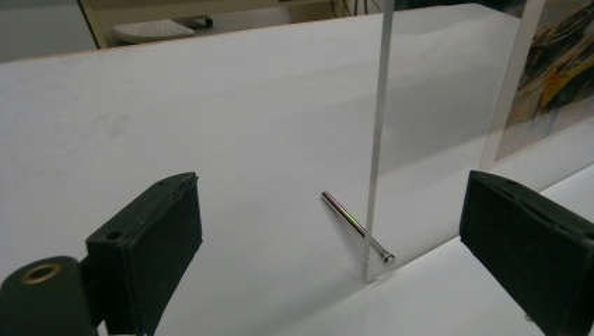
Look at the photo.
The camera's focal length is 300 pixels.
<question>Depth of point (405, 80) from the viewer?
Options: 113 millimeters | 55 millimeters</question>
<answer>113 millimeters</answer>
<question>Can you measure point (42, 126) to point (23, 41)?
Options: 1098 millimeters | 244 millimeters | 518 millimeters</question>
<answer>1098 millimeters</answer>
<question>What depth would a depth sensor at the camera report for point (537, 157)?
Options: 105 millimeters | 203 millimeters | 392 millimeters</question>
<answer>203 millimeters</answer>
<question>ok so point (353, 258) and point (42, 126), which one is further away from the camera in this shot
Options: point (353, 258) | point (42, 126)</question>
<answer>point (42, 126)</answer>
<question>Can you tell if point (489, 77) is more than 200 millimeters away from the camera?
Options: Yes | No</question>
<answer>No</answer>
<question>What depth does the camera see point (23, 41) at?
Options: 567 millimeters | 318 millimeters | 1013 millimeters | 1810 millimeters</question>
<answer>1013 millimeters</answer>
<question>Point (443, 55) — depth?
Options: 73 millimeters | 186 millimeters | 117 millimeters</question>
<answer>117 millimeters</answer>
